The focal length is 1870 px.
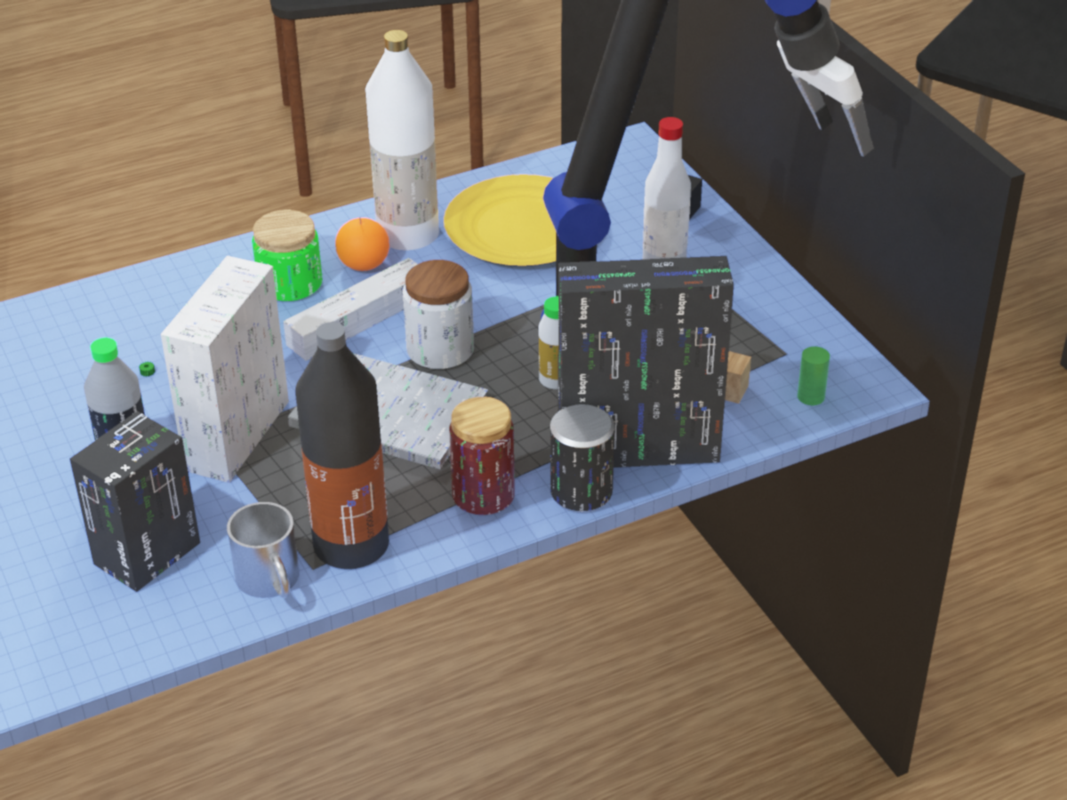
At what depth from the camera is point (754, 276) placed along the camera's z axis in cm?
254.6

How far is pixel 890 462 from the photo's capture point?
2594mm

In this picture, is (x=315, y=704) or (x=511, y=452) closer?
(x=511, y=452)

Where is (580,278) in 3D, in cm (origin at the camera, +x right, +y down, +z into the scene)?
(5.2, -13.6, 209.2)

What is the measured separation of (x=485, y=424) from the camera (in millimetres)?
2118

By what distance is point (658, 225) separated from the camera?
8.130 ft

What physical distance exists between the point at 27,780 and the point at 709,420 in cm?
131.0

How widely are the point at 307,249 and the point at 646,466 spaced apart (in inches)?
22.00

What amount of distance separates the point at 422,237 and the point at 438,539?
22.76 inches

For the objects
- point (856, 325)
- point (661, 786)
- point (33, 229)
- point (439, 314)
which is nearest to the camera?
point (439, 314)

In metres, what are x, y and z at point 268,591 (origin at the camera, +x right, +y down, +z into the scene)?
(-0.297, 0.214, 2.088)

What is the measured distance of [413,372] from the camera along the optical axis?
236.6cm

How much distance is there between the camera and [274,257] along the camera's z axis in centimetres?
245.7

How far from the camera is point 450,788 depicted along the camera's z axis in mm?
2851

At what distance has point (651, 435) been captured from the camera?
222.0 cm

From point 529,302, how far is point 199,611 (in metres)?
0.669

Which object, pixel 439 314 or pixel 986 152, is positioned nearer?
pixel 986 152
